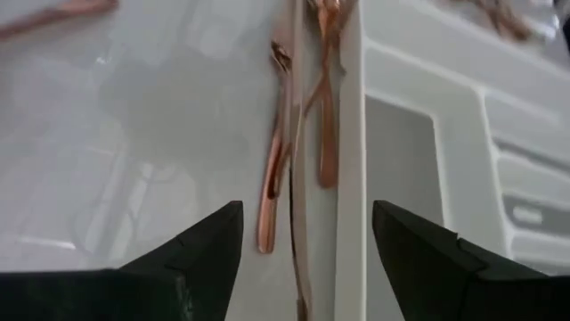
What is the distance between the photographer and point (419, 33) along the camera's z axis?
0.27 meters

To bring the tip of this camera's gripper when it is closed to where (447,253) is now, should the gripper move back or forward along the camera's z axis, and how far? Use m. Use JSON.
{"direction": "back", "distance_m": 0.043}

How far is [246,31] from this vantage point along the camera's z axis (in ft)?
0.75

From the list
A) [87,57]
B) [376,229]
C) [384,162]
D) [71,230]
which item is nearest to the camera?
[376,229]

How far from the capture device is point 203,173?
18.2cm

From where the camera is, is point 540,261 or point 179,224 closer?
point 179,224

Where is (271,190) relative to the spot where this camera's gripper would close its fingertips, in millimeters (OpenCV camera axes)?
(-21, -1, 86)

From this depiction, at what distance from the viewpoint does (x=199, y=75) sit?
7.94 inches

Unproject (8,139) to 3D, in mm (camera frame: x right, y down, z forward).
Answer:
(-145, -12, 149)

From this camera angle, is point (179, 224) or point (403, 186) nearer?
point (179, 224)

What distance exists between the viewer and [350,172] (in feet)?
0.58

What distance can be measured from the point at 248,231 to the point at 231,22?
0.16 metres

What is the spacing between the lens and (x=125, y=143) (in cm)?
17.0

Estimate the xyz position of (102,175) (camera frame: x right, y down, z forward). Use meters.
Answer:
(-0.104, 0.007, 0.161)

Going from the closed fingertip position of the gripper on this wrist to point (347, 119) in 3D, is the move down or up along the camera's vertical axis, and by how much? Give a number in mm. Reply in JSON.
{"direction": "up", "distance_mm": 49}

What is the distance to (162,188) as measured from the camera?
171mm

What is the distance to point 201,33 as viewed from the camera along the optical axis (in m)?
0.21

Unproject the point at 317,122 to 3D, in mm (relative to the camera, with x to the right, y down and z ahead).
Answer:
(23, -32, 225)

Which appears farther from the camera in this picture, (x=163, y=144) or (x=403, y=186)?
(x=403, y=186)

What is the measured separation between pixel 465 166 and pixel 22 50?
30.9cm

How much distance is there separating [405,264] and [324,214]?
0.397 feet

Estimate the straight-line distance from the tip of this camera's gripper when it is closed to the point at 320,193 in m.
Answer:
0.10

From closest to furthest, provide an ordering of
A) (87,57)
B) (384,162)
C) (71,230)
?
1. (71,230)
2. (87,57)
3. (384,162)

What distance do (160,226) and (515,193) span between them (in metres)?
0.32

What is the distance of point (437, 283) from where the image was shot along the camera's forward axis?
0.07m

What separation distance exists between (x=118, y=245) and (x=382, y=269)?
17.1cm

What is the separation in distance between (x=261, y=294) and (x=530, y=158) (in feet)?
1.10
